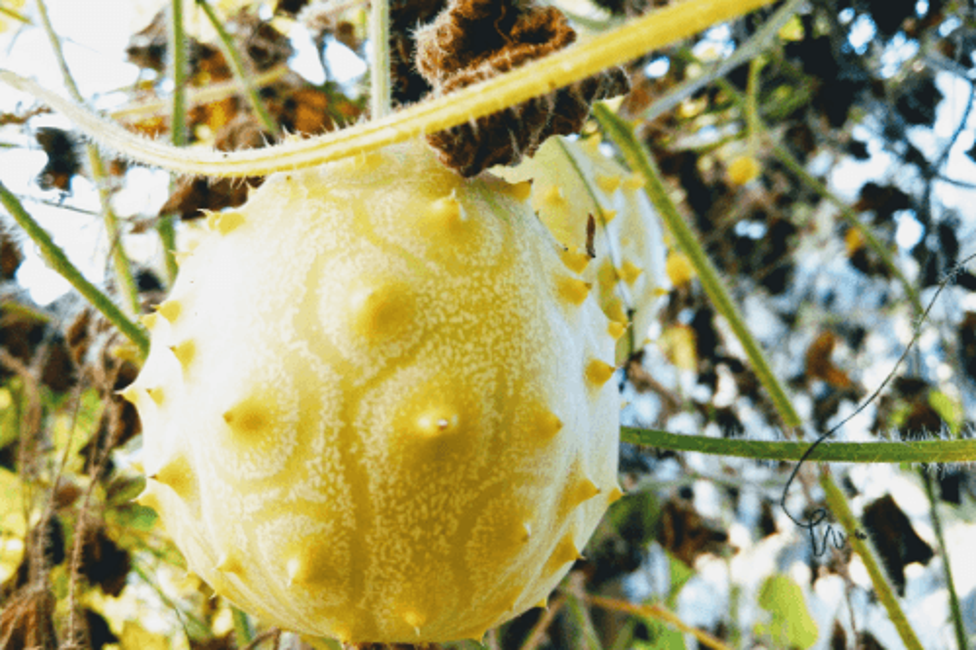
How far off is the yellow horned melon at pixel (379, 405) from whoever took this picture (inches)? 8.2
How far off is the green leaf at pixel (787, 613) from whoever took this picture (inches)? 15.4
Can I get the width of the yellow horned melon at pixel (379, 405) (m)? 0.086
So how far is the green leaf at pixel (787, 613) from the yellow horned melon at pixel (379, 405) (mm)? 230
